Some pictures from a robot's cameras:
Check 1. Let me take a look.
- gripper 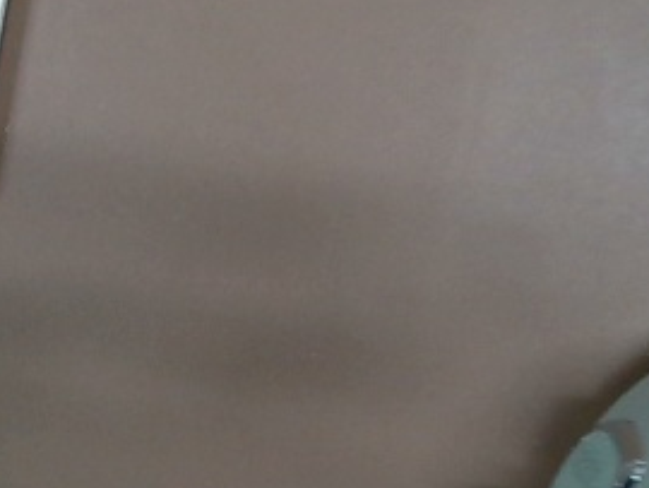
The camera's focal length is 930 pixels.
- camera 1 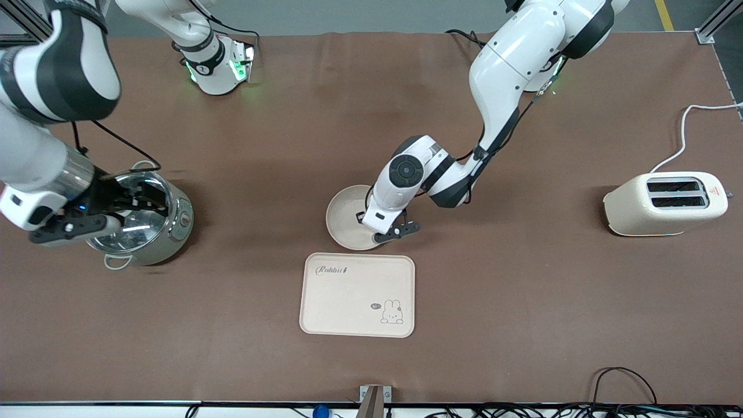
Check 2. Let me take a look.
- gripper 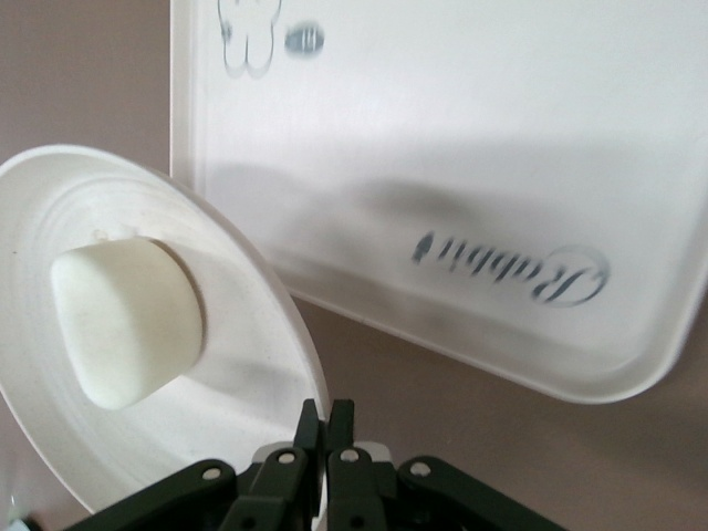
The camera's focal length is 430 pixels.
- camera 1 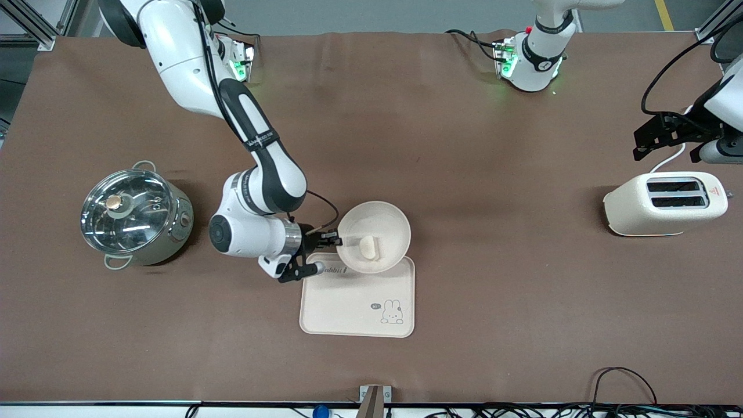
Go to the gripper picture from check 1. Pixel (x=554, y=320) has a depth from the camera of 476 mm.
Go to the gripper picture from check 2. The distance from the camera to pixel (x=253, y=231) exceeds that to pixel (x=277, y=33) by 39 mm.
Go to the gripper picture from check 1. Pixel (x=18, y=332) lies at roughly 524 mm from the camera.
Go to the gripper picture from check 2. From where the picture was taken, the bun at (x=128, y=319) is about 155 mm away.
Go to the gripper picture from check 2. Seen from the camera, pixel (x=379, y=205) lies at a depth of 227 mm.
